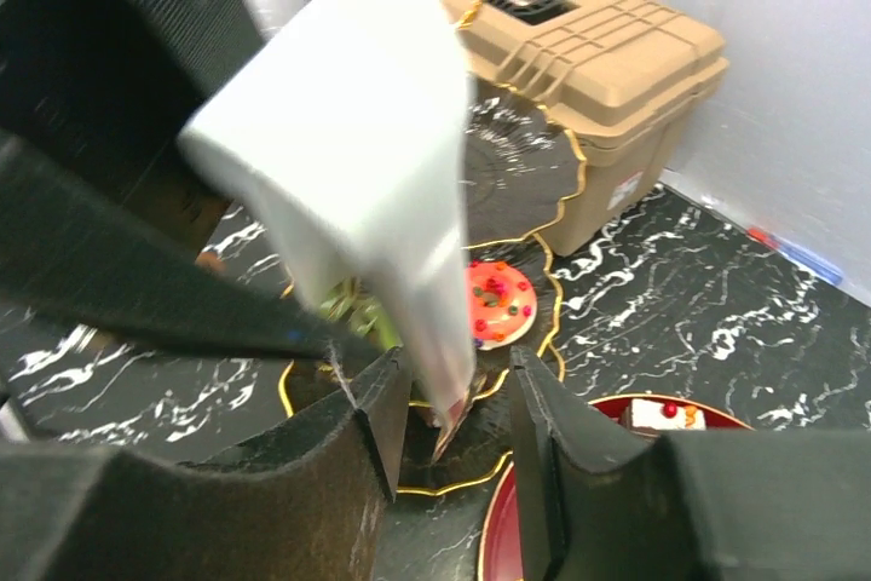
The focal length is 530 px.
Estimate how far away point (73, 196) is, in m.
0.082
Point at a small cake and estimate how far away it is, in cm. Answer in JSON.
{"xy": [651, 416], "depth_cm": 44.6}
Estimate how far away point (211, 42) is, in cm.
9.7
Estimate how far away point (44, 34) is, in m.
0.083
